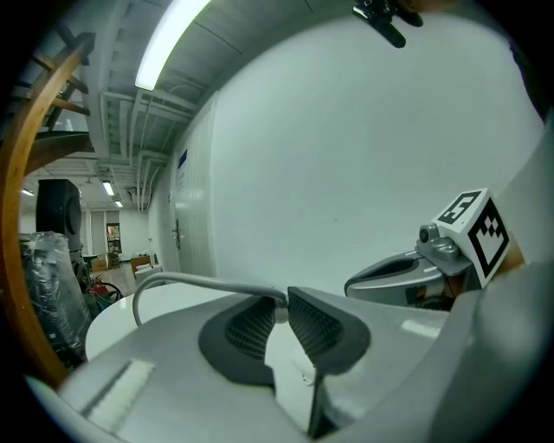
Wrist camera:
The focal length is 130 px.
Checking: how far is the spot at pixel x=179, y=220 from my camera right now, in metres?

1.183 m

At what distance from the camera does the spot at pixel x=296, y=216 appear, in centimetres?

42.5 cm

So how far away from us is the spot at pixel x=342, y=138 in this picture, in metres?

0.326 m

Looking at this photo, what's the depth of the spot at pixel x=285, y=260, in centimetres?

45.8 cm

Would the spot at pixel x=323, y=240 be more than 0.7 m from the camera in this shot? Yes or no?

no

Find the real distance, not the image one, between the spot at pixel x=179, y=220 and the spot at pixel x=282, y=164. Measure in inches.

51.2 in

